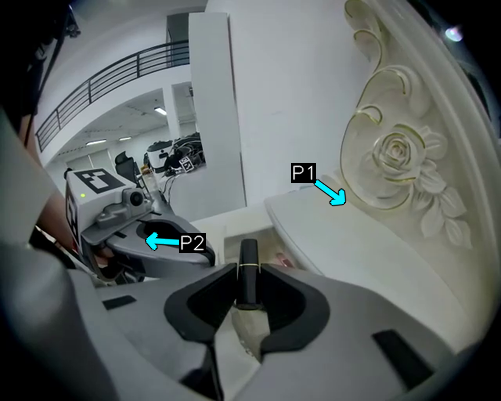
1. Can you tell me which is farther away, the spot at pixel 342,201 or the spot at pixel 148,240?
The spot at pixel 342,201
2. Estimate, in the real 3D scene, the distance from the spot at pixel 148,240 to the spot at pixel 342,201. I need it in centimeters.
26.1 cm
